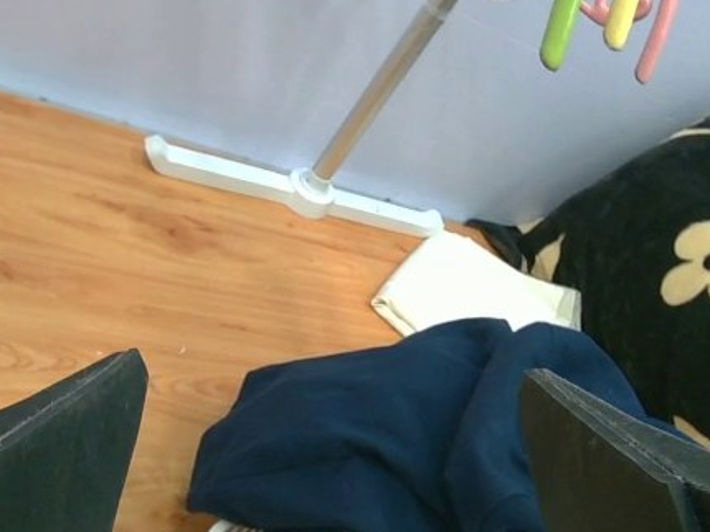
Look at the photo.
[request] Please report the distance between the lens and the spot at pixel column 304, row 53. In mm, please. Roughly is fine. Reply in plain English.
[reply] 713mm or so.
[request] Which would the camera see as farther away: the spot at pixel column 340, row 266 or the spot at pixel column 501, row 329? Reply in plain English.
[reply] That would be the spot at pixel column 340, row 266.
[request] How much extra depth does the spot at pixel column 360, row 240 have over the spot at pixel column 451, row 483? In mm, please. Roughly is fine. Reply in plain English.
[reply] Looks like 490mm.
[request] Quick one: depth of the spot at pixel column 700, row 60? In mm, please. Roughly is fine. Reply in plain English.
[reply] I'd say 850mm.
